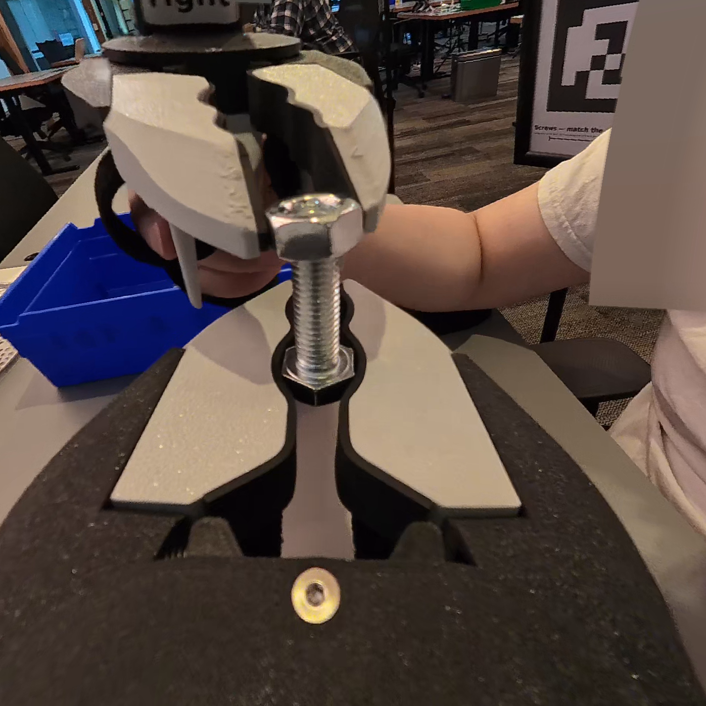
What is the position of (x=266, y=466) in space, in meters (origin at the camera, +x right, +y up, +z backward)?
(-0.015, -0.019, -0.070)

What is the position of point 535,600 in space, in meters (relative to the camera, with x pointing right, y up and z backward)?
(0.022, -0.029, -0.055)

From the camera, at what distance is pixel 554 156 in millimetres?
695

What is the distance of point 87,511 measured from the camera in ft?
0.201

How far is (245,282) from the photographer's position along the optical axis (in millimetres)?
195

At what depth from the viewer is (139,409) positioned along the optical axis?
7.7cm

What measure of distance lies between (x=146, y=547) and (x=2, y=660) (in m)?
0.017

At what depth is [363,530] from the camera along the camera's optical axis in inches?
11.41

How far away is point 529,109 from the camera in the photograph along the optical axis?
0.672 meters

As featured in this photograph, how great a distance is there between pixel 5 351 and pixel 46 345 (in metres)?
0.157

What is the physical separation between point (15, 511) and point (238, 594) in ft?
0.125

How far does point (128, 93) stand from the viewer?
0.095 metres

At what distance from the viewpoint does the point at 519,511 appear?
6.9 cm

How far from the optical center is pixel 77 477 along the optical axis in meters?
0.065

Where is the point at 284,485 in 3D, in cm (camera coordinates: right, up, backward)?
(-1.3, -2.4, -7.7)
